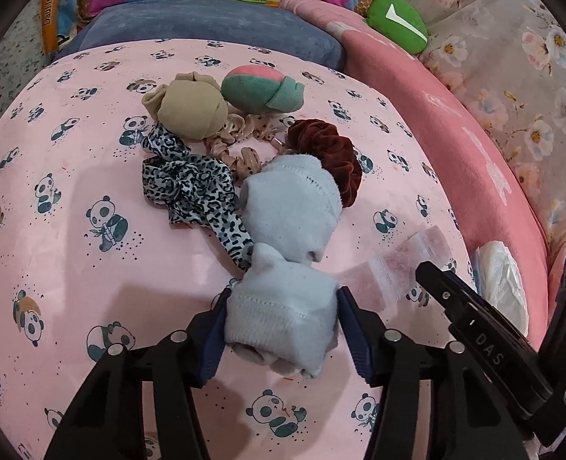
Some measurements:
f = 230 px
<question>Which has the larger distance to the camera, point (215, 423) or point (424, 157)?
(A) point (424, 157)
(B) point (215, 423)</question>
<answer>(A) point (424, 157)</answer>
<question>depth from camera for point (228, 366)
(A) 10.7 centimetres
(B) 23.9 centimetres
(C) 16.0 centimetres</question>
<answer>(A) 10.7 centimetres</answer>
<question>Need depth of point (258, 83) from the camera.
(A) 13.8 centimetres
(B) 68.7 centimetres
(C) 40.3 centimetres
(D) 23.6 centimetres</question>
<answer>(A) 13.8 centimetres</answer>
<question>Along the camera's optical axis, how much farther is point (327, 62) than point (311, 324)?
(A) 31.1 centimetres
(B) 66.8 centimetres
(C) 45.6 centimetres</question>
<answer>(C) 45.6 centimetres</answer>
<question>Work out how far point (122, 240) is from the camera's viewpoint.
(A) 18.3 centimetres
(B) 11.3 centimetres</question>
<answer>(B) 11.3 centimetres</answer>
<question>Between point (228, 366) and point (327, 62), how far is it?
(A) 159.7 centimetres
(B) 74.4 centimetres
(C) 34.7 centimetres</question>
<answer>(B) 74.4 centimetres</answer>
<question>Find the real distance, not the image one, between point (424, 157) and point (258, 83).
(A) 111.3 centimetres
(B) 56.9 centimetres
(C) 29.0 centimetres
(D) 14.8 centimetres</question>
<answer>(C) 29.0 centimetres</answer>
<question>Estimate the distance that separates point (122, 240) and point (311, 324).
(A) 11.5 centimetres
(B) 20.2 centimetres
(C) 35.4 centimetres
(D) 62.0 centimetres</question>
<answer>(A) 11.5 centimetres</answer>
